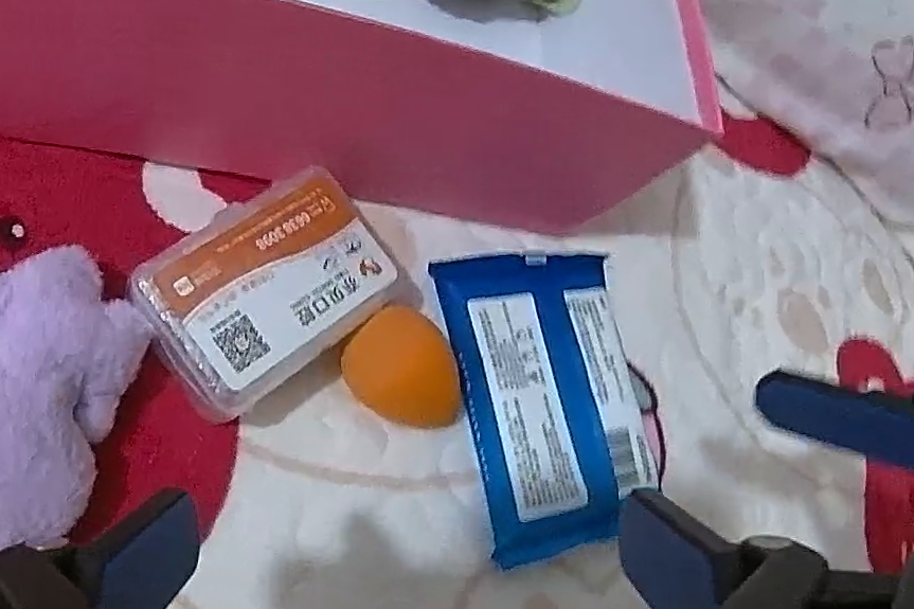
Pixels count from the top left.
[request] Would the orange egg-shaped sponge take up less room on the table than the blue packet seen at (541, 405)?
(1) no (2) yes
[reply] 2
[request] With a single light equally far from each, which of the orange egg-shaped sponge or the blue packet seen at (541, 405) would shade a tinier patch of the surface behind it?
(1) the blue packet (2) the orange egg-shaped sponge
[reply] 2
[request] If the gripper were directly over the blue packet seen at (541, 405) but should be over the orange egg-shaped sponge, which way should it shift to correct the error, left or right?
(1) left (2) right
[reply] 1
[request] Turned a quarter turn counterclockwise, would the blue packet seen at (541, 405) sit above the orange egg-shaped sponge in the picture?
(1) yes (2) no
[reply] 1
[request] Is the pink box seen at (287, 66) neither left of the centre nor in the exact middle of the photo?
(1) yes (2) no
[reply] 2
